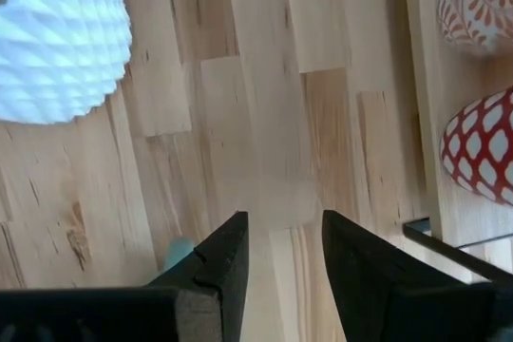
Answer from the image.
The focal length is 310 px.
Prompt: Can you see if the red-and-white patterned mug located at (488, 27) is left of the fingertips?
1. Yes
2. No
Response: 2

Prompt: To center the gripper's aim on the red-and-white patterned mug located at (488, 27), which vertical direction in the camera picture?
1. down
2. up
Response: 2

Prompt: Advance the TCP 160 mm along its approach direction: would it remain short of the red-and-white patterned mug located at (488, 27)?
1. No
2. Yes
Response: 1

